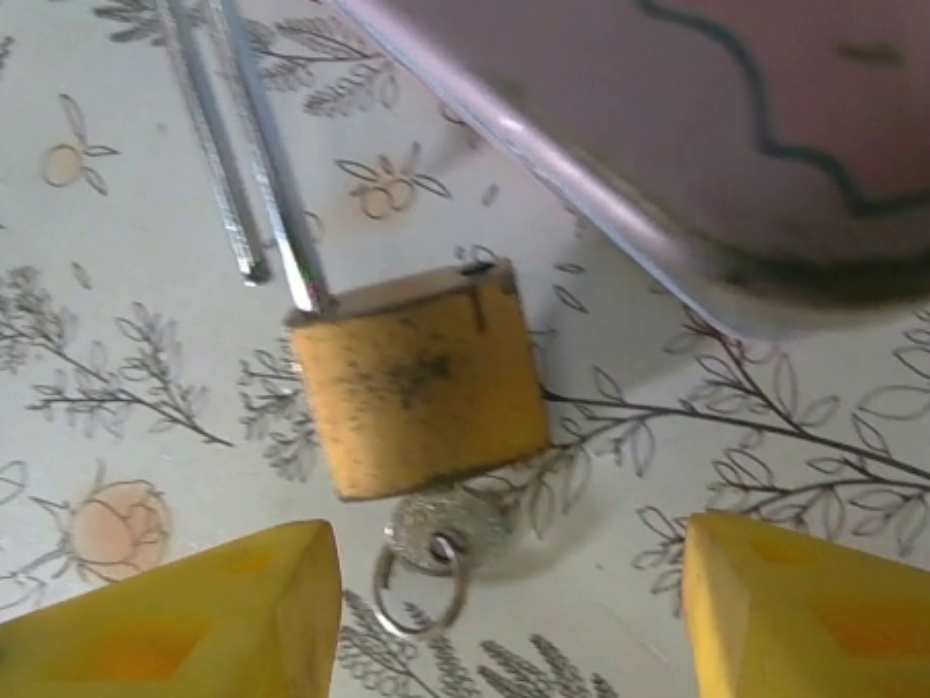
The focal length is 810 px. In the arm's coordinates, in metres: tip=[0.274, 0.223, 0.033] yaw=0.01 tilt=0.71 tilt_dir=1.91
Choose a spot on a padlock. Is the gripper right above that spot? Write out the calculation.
Padlock: at (420, 377)
Going straight down, the gripper lands at: (548, 538)
Error right in the picture ~ -0.011 m
Error up in the picture ~ 0.021 m
Picture right, in the arm's axes = (cos(yaw), sin(yaw)) = (cos(0.01), sin(0.01)) = (1.000, 0.010)
Picture up, in the arm's axes = (-sin(yaw), cos(yaw)) = (-0.010, 1.000)
Move = error right * picture right + error up * picture up = -0.011 * (1.000, 0.010) + 0.021 * (-0.010, 1.000) = (-0.011, 0.021) m
New position = tip + move = (0.274, 0.223) + (-0.011, 0.021) = (0.263, 0.244) m
Distance to move = sqrt((-0.011)**2 + 0.021**2) = 0.024 m
Lined up (within 0.02 m)? 0.024 >= 0.02, so no
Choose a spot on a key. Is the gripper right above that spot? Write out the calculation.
Key: at (424, 552)
Going straight down, the gripper lands at: (548, 538)
Error right in the picture ~ -0.018 m
Error up in the picture ~ -0.003 m
Picture right, in the arm's axes = (cos(yaw), sin(yaw)) = (cos(0.01), sin(0.01)) = (1.000, 0.010)
Picture up, in the arm's axes = (-sin(yaw), cos(yaw)) = (-0.010, 1.000)
Move = error right * picture right + error up * picture up = -0.018 * (1.000, 0.010) + (-0.003) * (-0.010, 1.000) = (-0.018, -0.003) m
New position = tip + move = (0.274, 0.223) + (-0.018, -0.003) = (0.256, 0.220) m
Distance to move = sqrt((-0.018)**2 + (-0.003)**2) = 0.018 m
Lined up (within 0.02 m)? 0.018 < 0.02, so yes
